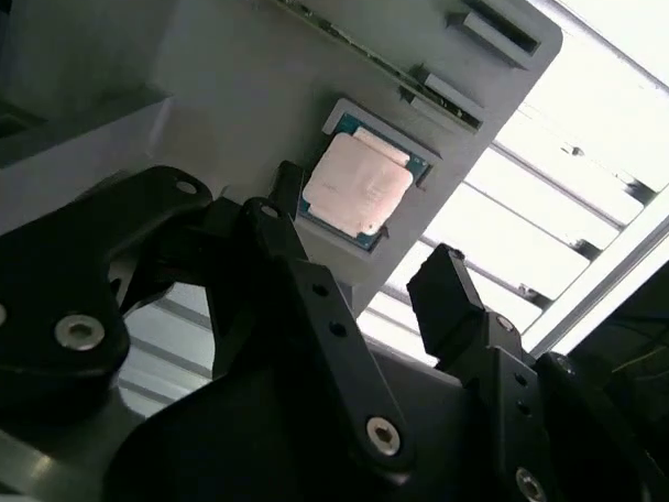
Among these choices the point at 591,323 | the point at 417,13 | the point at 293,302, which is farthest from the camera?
the point at 591,323

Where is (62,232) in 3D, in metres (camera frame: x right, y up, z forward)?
(-0.047, 0.003, 0.075)

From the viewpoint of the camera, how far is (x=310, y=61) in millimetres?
195

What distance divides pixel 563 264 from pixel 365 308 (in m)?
0.117

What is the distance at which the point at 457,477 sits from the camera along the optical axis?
0.069m

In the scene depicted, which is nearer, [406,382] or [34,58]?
[406,382]

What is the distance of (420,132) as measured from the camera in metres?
0.207

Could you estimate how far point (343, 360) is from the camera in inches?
2.78

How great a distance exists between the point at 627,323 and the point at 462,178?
1.274 meters

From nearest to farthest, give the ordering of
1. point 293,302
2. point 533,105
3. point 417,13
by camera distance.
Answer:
1. point 293,302
2. point 417,13
3. point 533,105

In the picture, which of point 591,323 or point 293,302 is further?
point 591,323

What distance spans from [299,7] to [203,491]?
0.603ft

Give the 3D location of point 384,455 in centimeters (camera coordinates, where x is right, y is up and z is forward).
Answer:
(0.7, -2.7, 5.8)

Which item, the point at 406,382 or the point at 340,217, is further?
the point at 340,217

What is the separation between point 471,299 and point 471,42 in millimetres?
126

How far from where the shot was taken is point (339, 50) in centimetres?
19.2

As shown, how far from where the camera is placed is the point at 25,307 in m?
0.059

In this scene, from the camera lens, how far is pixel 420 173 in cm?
20.7

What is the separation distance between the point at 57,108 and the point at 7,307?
0.191m

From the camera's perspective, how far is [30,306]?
60 millimetres

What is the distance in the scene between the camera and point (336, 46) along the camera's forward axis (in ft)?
0.628

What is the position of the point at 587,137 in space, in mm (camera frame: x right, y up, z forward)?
(126, 57, 215)

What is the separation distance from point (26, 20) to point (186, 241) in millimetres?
170
